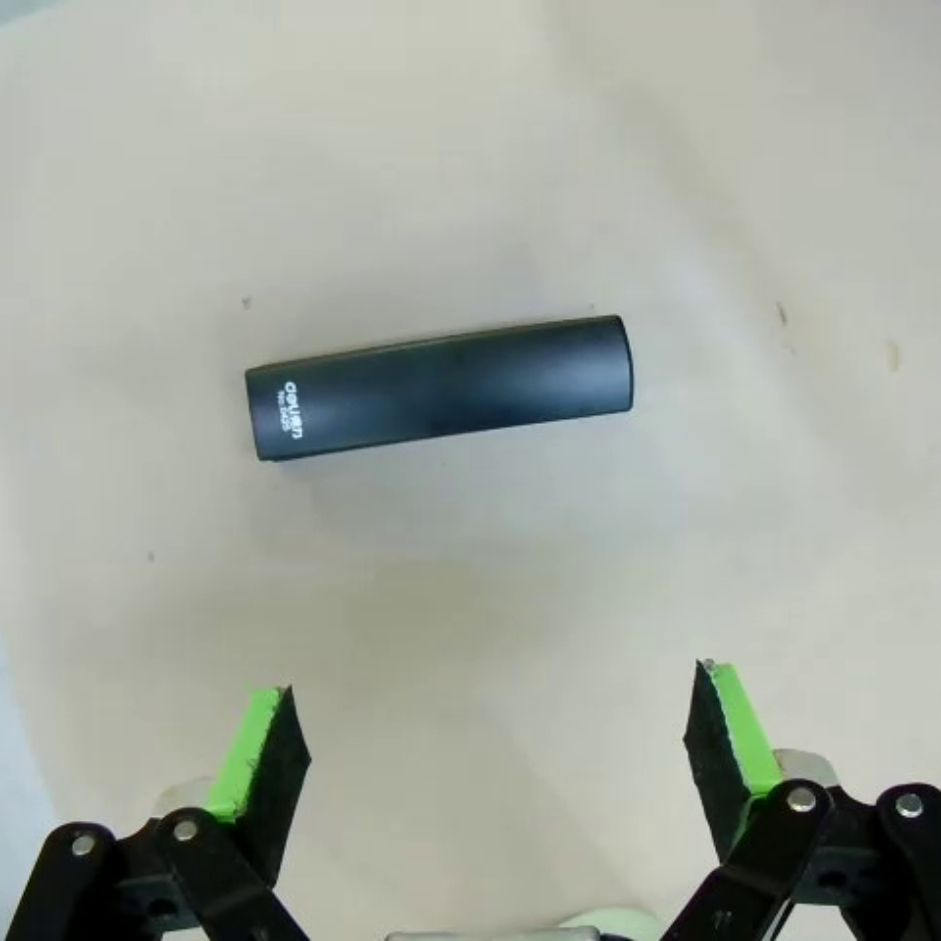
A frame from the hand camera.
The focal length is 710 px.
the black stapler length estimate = 111 mm
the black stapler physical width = 27 mm
